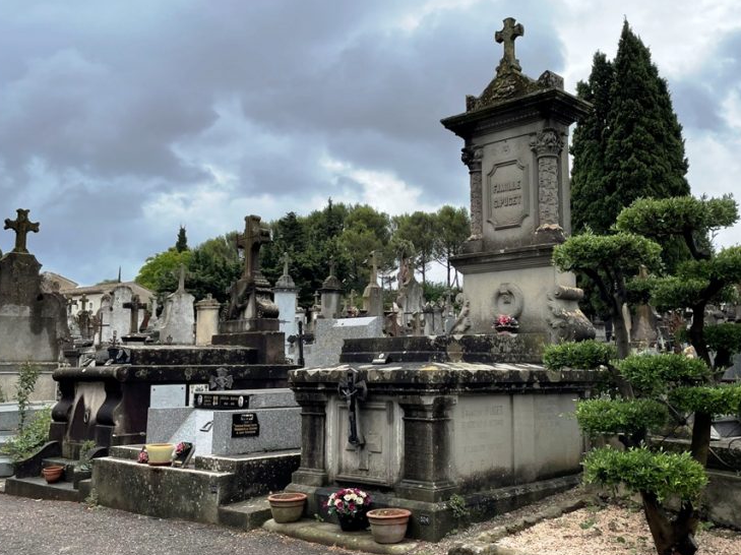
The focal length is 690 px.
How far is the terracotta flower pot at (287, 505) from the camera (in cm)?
666.8
